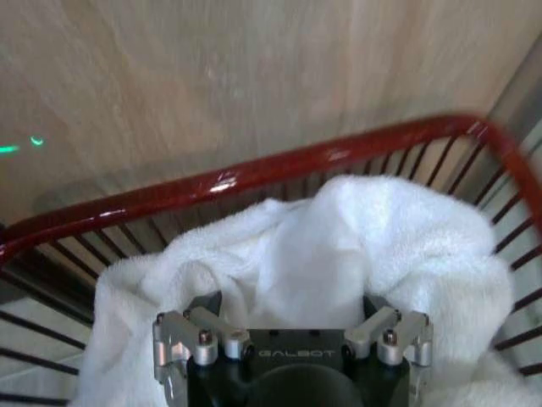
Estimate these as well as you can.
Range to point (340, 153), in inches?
8 inches
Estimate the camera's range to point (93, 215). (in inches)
8 inches
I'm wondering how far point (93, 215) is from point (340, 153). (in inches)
8 inches
